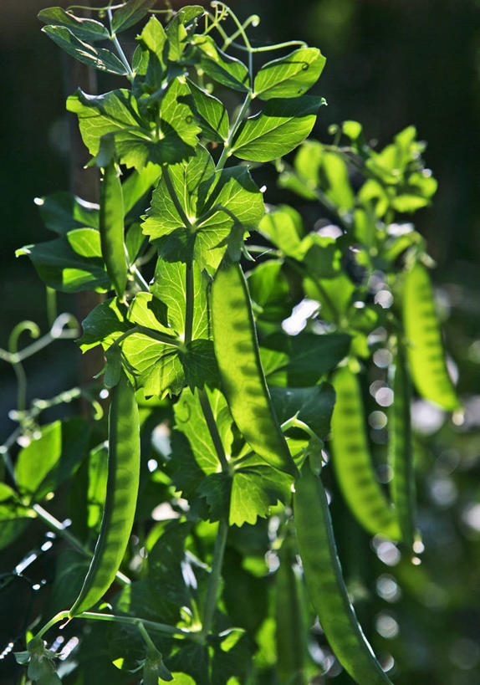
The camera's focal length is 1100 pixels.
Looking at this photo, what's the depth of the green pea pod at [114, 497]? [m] 0.371 metres
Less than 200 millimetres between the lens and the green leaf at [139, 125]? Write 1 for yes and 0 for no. 0
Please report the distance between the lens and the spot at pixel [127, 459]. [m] 0.371 metres
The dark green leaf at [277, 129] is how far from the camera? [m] 0.390 metres
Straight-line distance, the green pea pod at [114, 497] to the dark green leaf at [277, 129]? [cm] 14.1 centimetres
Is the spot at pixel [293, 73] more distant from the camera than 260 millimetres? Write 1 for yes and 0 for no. 1
